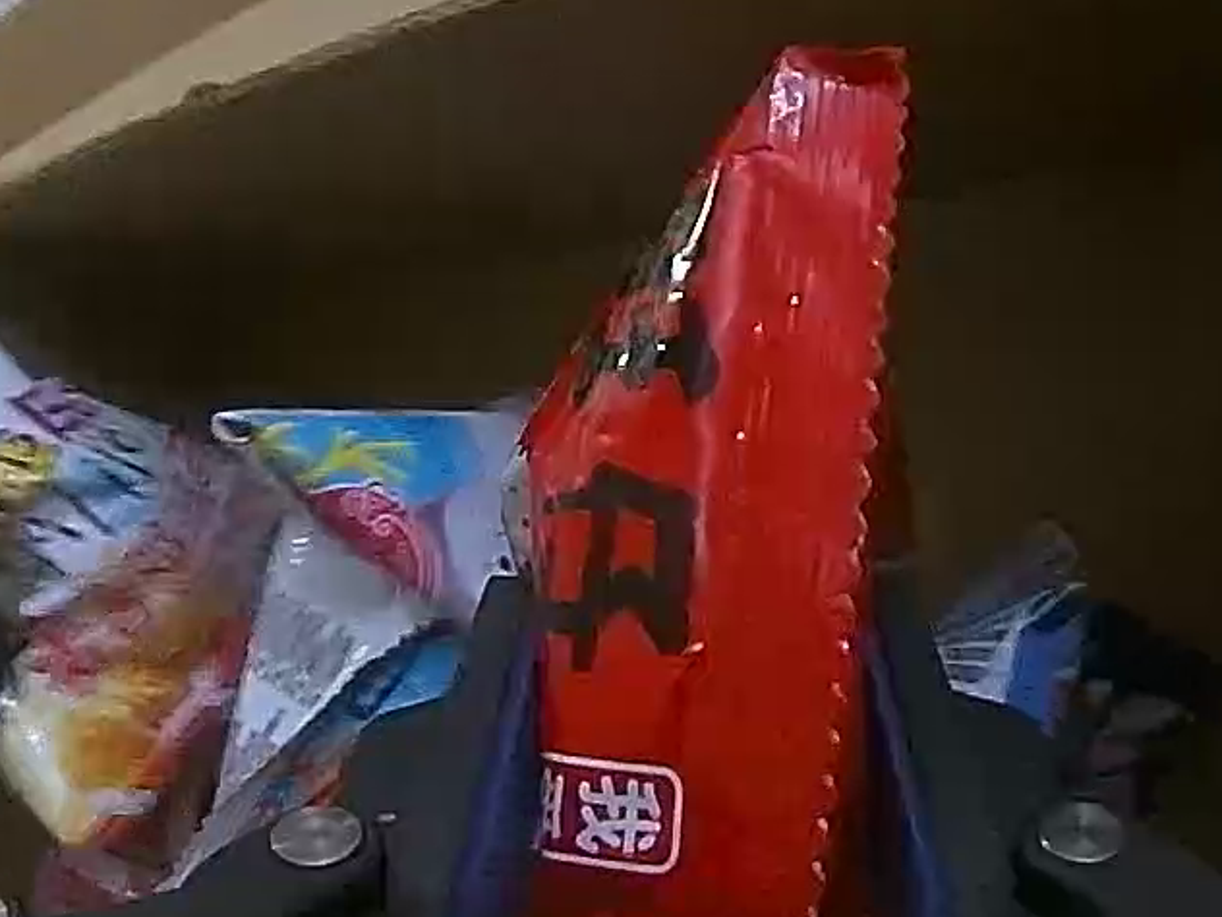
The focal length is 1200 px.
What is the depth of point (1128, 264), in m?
0.201
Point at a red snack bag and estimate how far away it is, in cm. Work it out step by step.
Location: (710, 573)
Endpoints: (539, 648), (863, 671)
Size in the image = sqrt((863 - 539)^2 + (671 - 648)^2) = 325 px
Physical size ≈ 2.8 cm
Depth = focal length * physical size / size in the image = 1200 * 2.8 / 325 = 10.3 cm
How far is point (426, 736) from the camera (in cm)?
9.2
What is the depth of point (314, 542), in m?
0.184
